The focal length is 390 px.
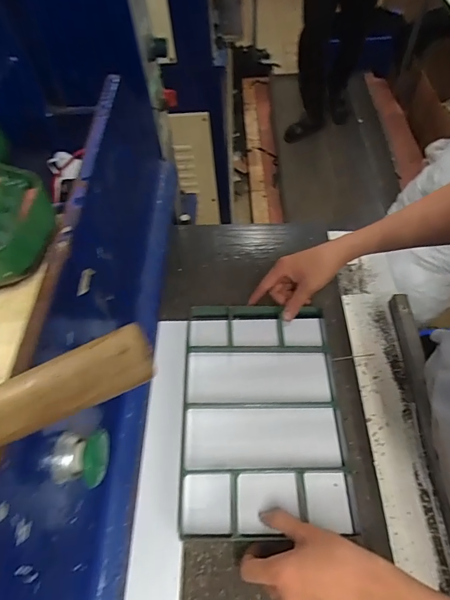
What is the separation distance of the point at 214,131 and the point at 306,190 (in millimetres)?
1070

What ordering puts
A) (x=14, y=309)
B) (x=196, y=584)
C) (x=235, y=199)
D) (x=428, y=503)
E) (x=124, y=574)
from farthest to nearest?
(x=235, y=199) > (x=428, y=503) > (x=196, y=584) > (x=124, y=574) > (x=14, y=309)

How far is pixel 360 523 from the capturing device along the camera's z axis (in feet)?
1.508

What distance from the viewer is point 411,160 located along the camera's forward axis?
84.50 inches

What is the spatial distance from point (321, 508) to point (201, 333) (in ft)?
0.955

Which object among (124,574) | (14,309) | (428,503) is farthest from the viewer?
(428,503)

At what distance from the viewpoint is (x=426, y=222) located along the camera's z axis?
498 millimetres

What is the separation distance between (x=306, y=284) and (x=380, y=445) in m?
0.245

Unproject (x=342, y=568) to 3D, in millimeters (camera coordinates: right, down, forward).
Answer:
(111, 252, 364)

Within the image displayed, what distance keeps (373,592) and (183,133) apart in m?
1.268

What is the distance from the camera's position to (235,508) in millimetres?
469

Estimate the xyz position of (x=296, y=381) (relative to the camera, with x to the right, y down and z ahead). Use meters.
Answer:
(0.102, 0.115, 0.549)

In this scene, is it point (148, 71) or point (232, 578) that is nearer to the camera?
point (232, 578)

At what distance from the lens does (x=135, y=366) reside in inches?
7.76

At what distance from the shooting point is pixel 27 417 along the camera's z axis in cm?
19.2

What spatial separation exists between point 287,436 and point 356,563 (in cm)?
16.7

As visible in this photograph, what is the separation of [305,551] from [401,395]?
282mm

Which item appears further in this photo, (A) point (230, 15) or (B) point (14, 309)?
(A) point (230, 15)

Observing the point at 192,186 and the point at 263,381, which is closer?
the point at 263,381

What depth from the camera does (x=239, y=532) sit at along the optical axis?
45.6cm

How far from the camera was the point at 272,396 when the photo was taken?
544 mm

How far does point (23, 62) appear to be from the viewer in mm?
544

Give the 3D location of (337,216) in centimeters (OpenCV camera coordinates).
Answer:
(57.0, -42.6, 197.0)
